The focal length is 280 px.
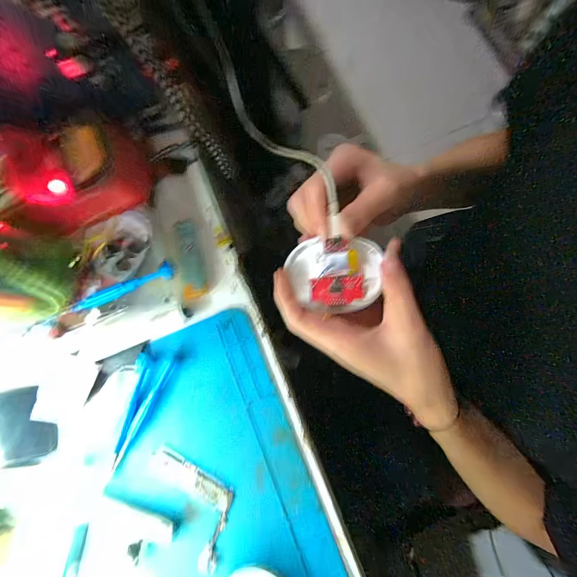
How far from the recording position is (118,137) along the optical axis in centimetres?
27.1

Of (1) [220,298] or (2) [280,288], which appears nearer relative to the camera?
(2) [280,288]

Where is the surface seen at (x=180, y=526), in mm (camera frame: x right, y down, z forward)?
(-96, 213, 246)

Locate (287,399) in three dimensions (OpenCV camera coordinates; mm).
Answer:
(-1, 106, 259)

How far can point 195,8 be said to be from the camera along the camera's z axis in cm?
45.0

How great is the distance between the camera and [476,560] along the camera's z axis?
0.695 m

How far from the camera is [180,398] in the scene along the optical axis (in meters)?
0.265

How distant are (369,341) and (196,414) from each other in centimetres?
17.6

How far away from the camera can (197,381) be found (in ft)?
0.876

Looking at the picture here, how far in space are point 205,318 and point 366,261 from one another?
16.3 centimetres

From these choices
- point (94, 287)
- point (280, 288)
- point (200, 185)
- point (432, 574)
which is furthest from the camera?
point (432, 574)

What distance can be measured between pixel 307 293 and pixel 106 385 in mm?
213

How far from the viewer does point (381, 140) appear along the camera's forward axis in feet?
3.448

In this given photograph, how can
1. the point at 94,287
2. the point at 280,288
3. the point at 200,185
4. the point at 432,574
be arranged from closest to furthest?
the point at 280,288 → the point at 94,287 → the point at 200,185 → the point at 432,574

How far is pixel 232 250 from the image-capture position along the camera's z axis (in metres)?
0.289

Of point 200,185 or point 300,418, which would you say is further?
point 200,185

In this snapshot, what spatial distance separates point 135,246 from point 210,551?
28.3 centimetres

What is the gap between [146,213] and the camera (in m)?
0.277

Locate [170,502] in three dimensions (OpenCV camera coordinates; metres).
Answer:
(-0.106, 0.194, 0.249)

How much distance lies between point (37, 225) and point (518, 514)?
549mm

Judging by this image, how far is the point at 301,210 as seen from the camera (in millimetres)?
244

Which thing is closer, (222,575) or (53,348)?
(222,575)

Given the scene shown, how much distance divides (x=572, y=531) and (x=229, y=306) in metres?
0.386
